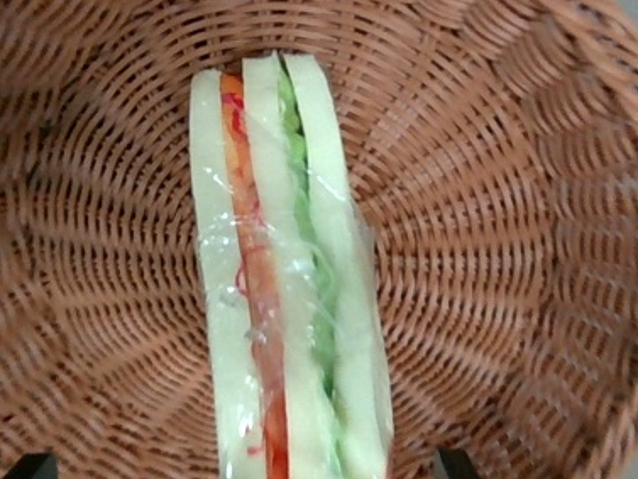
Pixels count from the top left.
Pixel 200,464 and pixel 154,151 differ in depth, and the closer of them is pixel 154,151.
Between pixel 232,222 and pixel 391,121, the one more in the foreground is pixel 232,222.
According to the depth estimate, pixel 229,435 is 209 millimetres from the camera.
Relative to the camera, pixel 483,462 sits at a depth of 280 millimetres.
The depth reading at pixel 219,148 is 219 millimetres.
